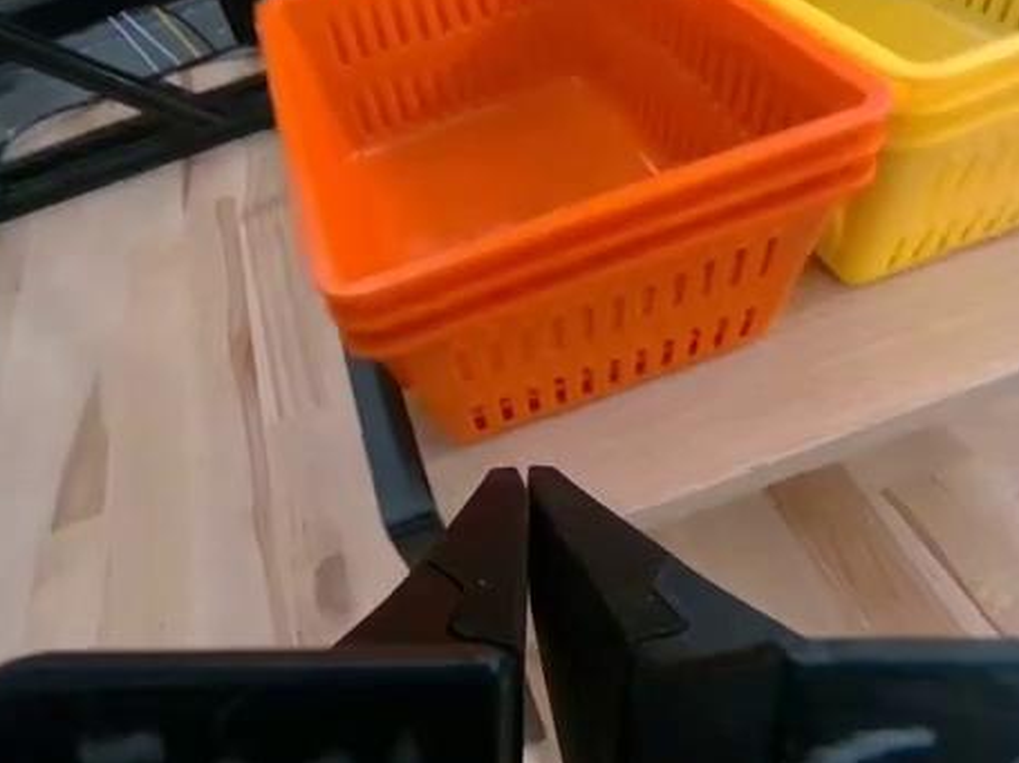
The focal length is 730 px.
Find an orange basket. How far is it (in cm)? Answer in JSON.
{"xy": [552, 121], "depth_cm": 26.1}
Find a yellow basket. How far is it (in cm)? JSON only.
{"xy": [1015, 50], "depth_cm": 13.4}
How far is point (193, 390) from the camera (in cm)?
45.0
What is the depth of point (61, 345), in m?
0.509
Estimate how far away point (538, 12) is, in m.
0.246
